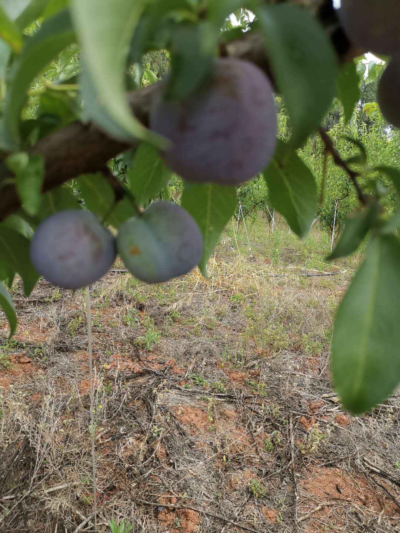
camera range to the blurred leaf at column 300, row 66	0.218 m.
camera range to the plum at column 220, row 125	0.228 m.
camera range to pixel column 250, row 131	0.230 m.
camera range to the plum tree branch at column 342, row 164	0.279 m.
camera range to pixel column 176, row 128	0.229 m.
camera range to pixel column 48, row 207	0.293 m.
